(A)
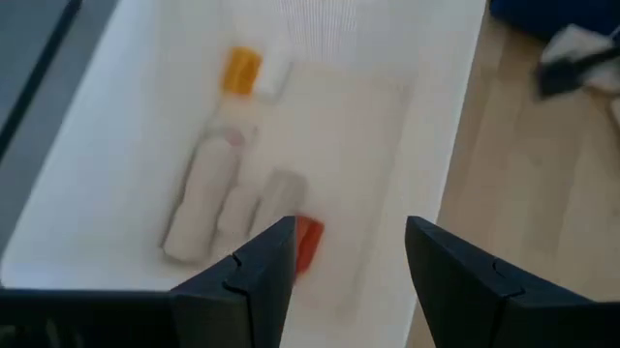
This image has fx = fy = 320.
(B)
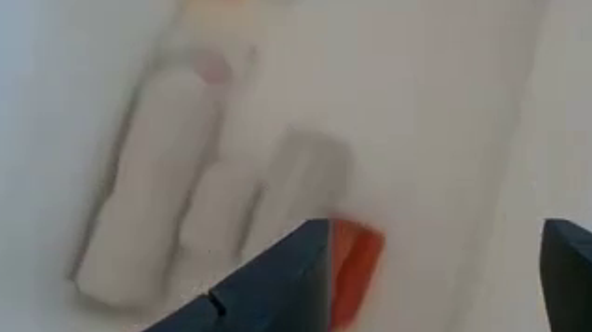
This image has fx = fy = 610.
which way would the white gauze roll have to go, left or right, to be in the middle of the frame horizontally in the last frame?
right
